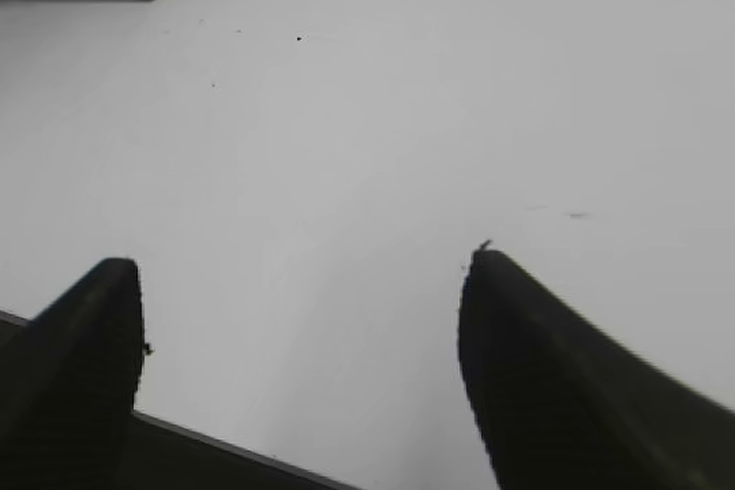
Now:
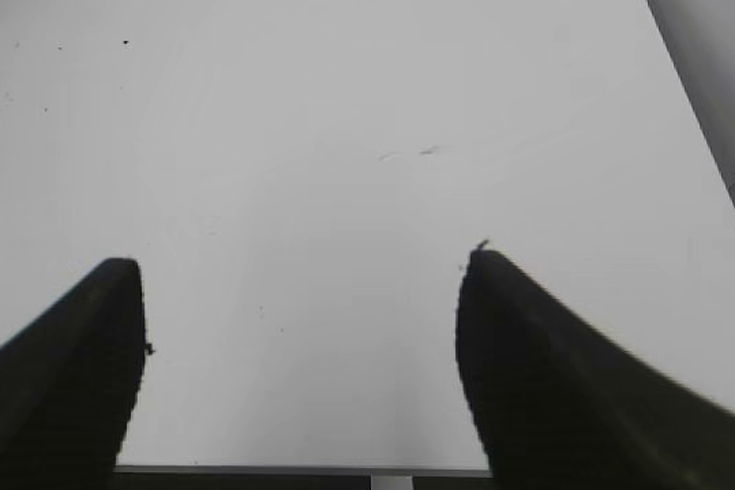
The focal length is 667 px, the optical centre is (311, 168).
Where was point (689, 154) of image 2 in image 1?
out of view
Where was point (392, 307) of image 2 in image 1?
hidden
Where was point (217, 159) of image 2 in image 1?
[360, 171]
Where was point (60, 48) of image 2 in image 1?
[240, 32]
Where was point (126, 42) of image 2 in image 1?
[299, 39]
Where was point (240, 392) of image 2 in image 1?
[332, 404]
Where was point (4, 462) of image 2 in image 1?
on the gripper
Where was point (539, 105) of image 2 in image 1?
[710, 199]
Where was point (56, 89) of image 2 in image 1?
[227, 69]
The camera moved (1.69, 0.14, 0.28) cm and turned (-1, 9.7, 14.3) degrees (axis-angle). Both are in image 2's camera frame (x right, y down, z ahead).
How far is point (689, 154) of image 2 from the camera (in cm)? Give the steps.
Same point in image 1: out of view, so can't triangulate
Estimated depth ≈ 41.5 cm
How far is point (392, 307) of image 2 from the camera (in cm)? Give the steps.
Same point in image 1: hidden, so can't triangulate
Estimated depth ≈ 35.3 cm
